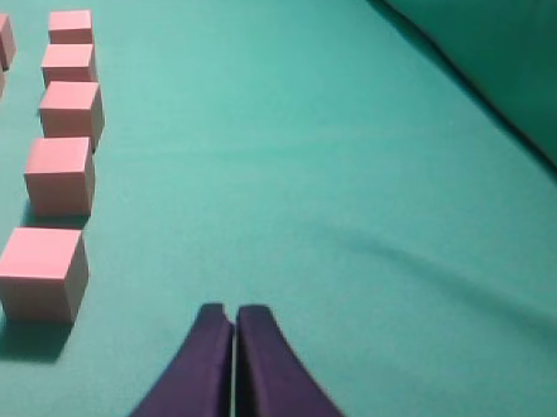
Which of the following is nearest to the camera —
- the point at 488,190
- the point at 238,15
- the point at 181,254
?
the point at 181,254

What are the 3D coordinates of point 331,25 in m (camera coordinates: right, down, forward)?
(0.043, -0.149, 0.501)

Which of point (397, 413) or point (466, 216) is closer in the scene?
point (397, 413)

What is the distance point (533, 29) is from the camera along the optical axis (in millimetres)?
362

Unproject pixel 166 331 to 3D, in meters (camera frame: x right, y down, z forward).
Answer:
(-0.047, 0.051, 0.261)

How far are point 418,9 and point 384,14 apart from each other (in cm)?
4.4

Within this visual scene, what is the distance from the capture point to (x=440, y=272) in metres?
0.30

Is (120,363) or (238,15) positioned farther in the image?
(238,15)

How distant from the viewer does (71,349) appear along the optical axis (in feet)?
0.83

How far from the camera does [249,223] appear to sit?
1.036 ft

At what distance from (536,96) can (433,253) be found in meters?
0.13

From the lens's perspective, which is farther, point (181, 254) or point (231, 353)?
point (181, 254)

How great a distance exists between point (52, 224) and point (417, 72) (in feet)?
0.91

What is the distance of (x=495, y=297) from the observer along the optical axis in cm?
29.2

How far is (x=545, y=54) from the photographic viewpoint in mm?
356

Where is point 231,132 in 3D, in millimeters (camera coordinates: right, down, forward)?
(-29, -47, 375)

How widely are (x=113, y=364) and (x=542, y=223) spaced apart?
22.5cm

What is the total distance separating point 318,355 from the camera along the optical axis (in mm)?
261

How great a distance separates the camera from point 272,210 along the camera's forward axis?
32.4cm

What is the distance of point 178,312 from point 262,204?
0.08 meters

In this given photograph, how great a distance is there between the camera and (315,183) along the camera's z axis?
0.34 m

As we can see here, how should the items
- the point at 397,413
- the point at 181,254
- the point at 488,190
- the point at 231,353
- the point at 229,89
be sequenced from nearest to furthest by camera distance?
the point at 231,353 < the point at 397,413 < the point at 181,254 < the point at 488,190 < the point at 229,89

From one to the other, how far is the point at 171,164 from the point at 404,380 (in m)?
0.17
